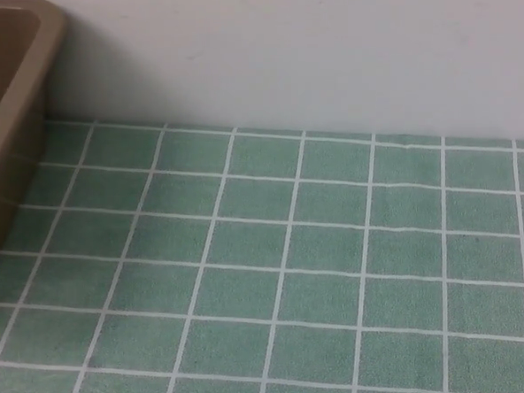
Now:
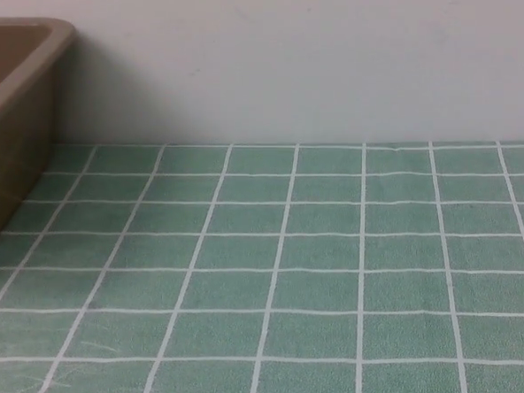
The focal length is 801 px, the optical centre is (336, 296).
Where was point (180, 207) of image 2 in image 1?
[179, 223]
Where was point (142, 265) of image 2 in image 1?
[141, 308]
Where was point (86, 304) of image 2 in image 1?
[86, 361]
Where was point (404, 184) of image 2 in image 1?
[410, 202]
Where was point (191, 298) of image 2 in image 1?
[189, 358]
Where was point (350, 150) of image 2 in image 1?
[357, 145]
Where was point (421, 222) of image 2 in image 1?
[424, 260]
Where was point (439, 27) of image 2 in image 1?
[461, 29]
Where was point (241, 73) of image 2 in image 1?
[244, 62]
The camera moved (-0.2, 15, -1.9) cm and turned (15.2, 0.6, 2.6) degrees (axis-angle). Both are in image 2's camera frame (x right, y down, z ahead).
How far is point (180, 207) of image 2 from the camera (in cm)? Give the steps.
In image 1: (179, 223)
Lens distortion: small
With the camera's turn undone = (179, 223) rotated by (-15.2, -0.6, -2.6) degrees = (170, 445)
Disparity in y = 445 - 207 = 238 px
Pixels from centre = 445 - 296 = 149 px
Depth = (focal length * move down - pixels from centre * move ahead) / disparity = (801 * 15 - 149 * (-1.9)) / 238 = (12015 - (-283.1)) / 238 = 12298.1 / 238 = 51.7 cm
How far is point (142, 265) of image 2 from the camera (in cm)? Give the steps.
In image 1: (141, 308)
Lens distortion: small
With the camera's turn undone = (141, 308) rotated by (-15.2, -0.6, -2.6) degrees = (129, 536)
Disparity in y = 536 - 265 = 271 px
Pixels from centre = 536 - 296 = 240 px
Depth = (focal length * move down - pixels from centre * move ahead) / disparity = (801 * 15 - 240 * (-1.9)) / 271 = (12015 - (-456)) / 271 = 12471 / 271 = 46.0 cm
